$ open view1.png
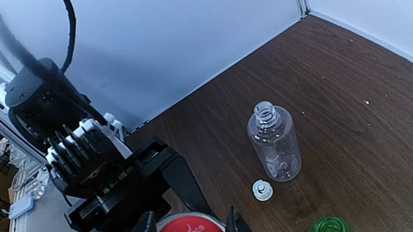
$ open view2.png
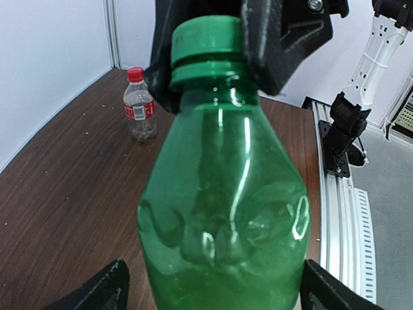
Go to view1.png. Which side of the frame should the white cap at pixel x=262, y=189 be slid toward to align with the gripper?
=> left
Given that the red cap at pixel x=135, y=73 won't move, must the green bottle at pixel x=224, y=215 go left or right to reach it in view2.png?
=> left
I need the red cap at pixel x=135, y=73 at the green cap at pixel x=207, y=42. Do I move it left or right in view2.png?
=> right
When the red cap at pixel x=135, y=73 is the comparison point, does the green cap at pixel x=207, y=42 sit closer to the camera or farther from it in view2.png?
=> closer
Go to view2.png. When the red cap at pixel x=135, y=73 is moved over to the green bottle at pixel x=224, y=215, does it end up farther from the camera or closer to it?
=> closer
